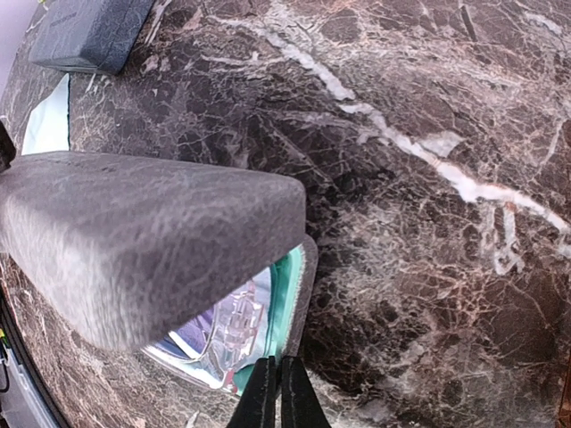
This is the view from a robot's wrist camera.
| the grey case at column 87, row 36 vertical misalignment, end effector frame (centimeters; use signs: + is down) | -12 |
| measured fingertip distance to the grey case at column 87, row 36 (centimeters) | 20 |
